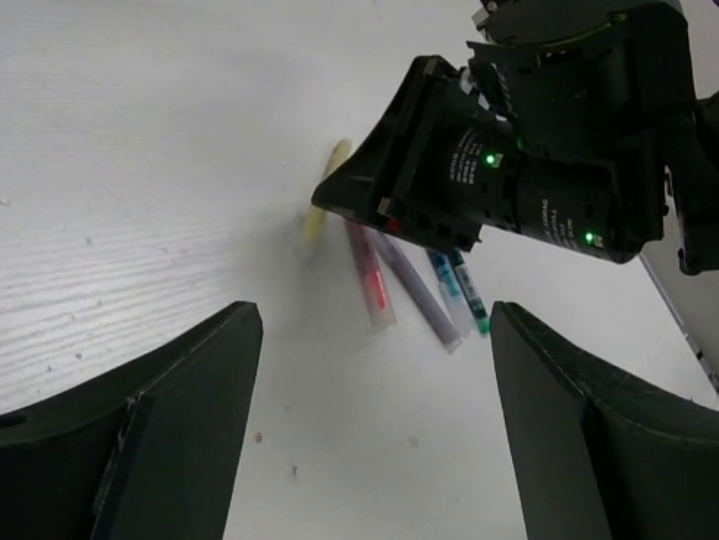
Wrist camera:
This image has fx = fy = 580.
> Is the pens near 414,294 found on the right side of the jaws from the camera's view? Write 1 for yes and 0 for no.
1
> Suppose you drive the end effector forward by 33 cm. Would you still come up short of the pens near 414,294? Write 1 for yes and 0 for no.
0
